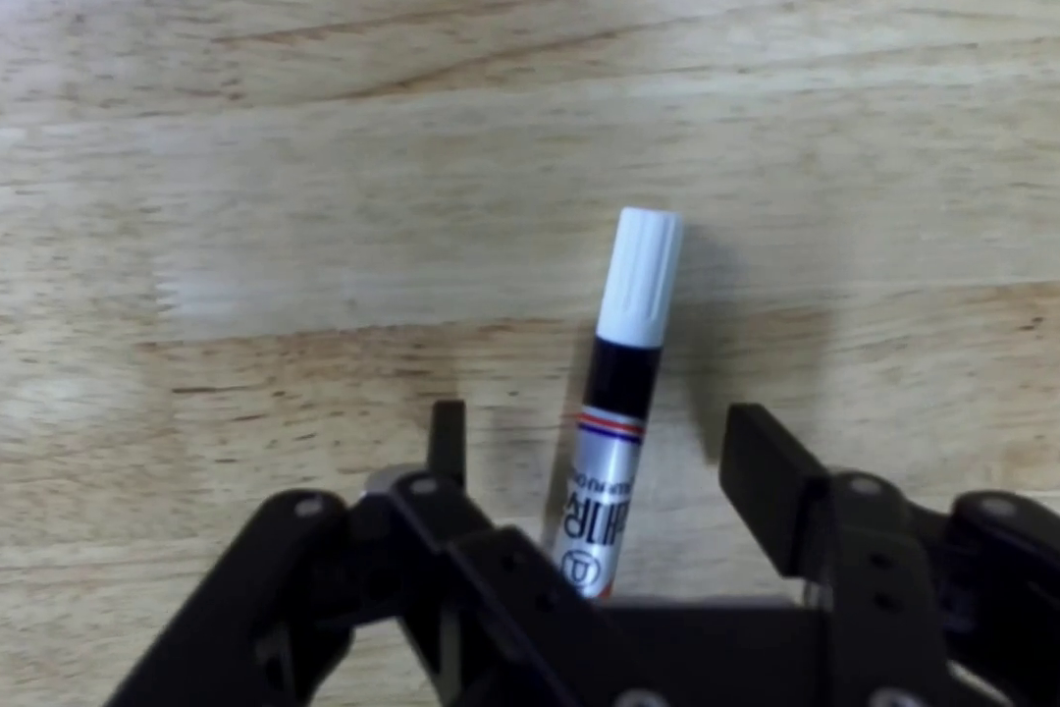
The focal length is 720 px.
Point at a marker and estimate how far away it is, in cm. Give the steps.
Location: (629, 320)
Edges: (584, 395), (648, 408)
Apparent size = sqrt((648 - 584)**2 + (408 - 395)**2) = 65 px
True size ~ 1.4 cm
Depth = focal length * true size / apparent size = 720 * 1.4 / 65 = 15.5 cm
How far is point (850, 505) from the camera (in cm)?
11.7
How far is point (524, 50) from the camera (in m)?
0.152
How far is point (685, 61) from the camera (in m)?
0.151
